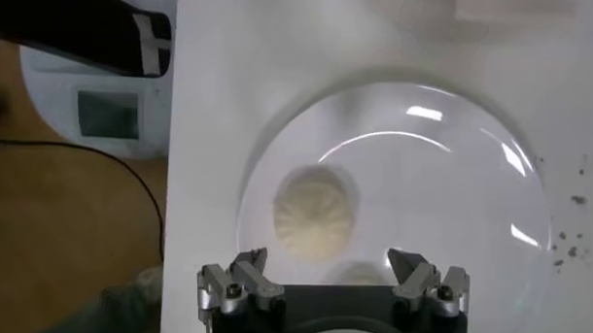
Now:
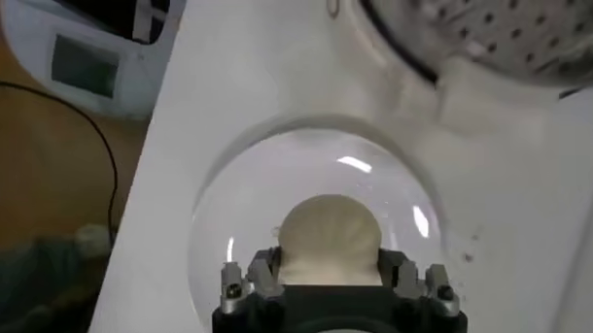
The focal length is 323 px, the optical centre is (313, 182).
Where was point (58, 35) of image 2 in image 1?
[79, 92]
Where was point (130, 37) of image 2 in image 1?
[142, 74]
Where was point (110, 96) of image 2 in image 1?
[136, 137]
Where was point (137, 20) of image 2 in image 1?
[144, 56]
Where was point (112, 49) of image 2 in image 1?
[129, 92]
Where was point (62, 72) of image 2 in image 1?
[90, 126]
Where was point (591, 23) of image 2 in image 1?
out of view
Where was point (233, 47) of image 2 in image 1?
[237, 26]
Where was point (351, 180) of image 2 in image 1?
[407, 139]
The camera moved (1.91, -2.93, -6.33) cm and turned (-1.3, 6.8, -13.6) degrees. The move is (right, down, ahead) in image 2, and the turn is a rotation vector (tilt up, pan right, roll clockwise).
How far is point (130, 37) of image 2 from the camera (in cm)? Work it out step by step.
Match in image 1: (142, 74)
Lens distortion: small
With the camera's turn undone = (142, 74) rotated by (1.3, -6.8, 13.6) degrees = (122, 13)
Parallax in y = 13 - 37 = -24 px
Pixels from centre = 13 - 182 = -169 px
Depth = (focal length * move down - pixels from centre * move ahead) / parallax = (323 * (-2.93) - (-169) * (-6.33)) / (-24) = (-946.39 - 1069.77) / (-24) = -2016.16 / (-24) = 84.0 cm
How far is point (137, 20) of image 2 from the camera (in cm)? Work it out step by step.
Match in image 1: (144, 56)
Lens distortion: small
With the camera's turn undone = (144, 56) rotated by (1.3, -6.8, 13.6) degrees = (129, -5)
Parallax in y = -5 - 20 = -25 px
Pixels from centre = -5 - 182 = -187 px
Depth = (focal length * move down - pixels from centre * move ahead) / parallax = (323 * (-2.93) - (-187) * (-6.33)) / (-25) = (-946.39 - 1183.71) / (-25) = -2130.1 / (-25) = 85.2 cm
